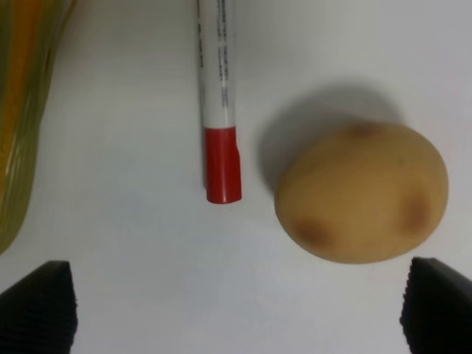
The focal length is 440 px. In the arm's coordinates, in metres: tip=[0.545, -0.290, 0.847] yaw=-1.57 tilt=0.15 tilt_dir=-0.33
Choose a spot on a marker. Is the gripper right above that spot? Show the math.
Marker: pixel (215, 18)
Going straight down, the gripper lands at: (234, 192)
Error right in the picture ≈ -0.007 m
Error up in the picture ≈ 0.080 m
Picture right, in the arm's axes = (cos(yaw), sin(yaw)) = (cos(-1.57), sin(-1.57)) = (0.001, -1.000)
Picture up, in the arm's axes = (-sin(yaw), cos(yaw)) = (1.000, 0.001)
Move = error right · picture right + error up · picture up = -0.007 · (0.001, -1.000) + 0.080 · (1.000, 0.001) = (0.080, 0.007) m
Goal = tip + move = (0.545, -0.290) + (0.080, 0.007) = (0.625, -0.283) m
Length of the move = √(0.080² + 0.007²) = 0.080 m
Lined up (within 0.02 m)? 0.080 ≥ 0.02, so no
